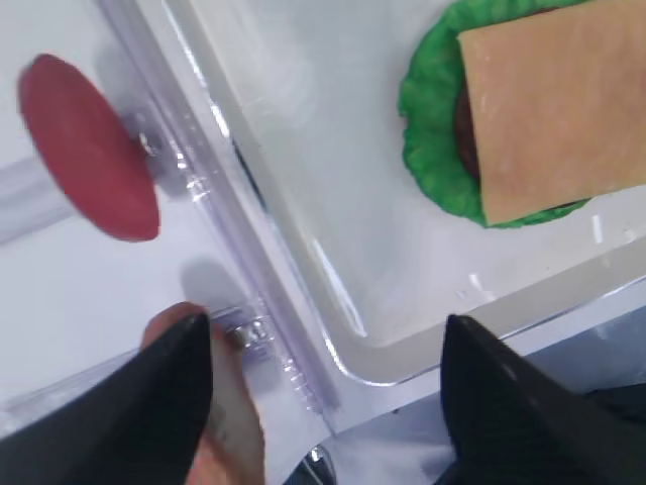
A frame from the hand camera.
(1) Checking: how far is the tomato slice at <89, 147> from my camera right now (millimeters)? Tell me briefly.
Solution: 180mm from the camera.
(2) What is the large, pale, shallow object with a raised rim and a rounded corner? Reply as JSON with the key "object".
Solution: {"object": "tray"}
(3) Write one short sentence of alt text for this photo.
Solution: A robot gripper hovers near a pale tray holding a stack of burger-like ingredients, with a red oval item off to the left.
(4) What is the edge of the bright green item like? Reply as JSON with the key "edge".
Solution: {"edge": "ruffled"}
